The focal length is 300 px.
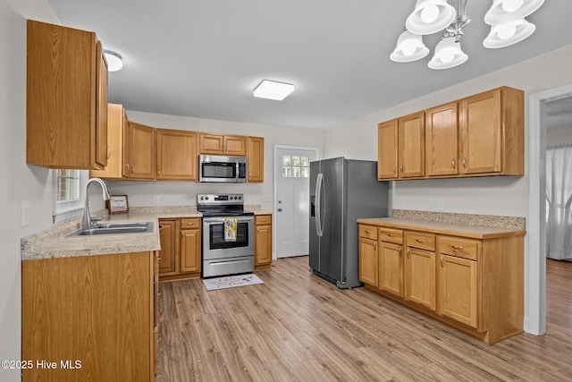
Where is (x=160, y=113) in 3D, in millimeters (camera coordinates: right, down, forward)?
(-1898, -1175, 4527)

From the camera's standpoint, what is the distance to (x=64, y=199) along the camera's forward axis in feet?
8.04

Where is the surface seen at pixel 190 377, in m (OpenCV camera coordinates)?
(-0.63, 1.23, 1.98)

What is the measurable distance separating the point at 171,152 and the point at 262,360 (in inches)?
125

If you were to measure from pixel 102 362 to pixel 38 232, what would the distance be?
81 cm

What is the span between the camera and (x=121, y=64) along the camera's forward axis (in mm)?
2752

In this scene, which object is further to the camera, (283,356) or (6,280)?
(283,356)

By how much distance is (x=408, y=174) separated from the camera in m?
3.43

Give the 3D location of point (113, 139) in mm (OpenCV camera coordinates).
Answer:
(-1770, -531, 3066)

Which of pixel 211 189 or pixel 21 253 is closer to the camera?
pixel 21 253

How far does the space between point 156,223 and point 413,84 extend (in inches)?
122

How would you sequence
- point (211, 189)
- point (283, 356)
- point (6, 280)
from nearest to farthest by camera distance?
point (6, 280) < point (283, 356) < point (211, 189)

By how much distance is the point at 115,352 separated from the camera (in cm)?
158

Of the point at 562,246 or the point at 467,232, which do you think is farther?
the point at 562,246

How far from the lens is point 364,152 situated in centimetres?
471

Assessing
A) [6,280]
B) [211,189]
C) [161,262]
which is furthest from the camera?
[211,189]

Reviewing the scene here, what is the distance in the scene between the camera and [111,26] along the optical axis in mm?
2168

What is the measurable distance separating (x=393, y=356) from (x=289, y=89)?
2.73m

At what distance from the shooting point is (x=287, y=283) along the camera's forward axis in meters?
3.99

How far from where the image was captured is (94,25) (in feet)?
7.10

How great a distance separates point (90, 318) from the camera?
1.54 metres

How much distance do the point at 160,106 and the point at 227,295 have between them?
2713mm

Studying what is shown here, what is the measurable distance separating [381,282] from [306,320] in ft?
3.56
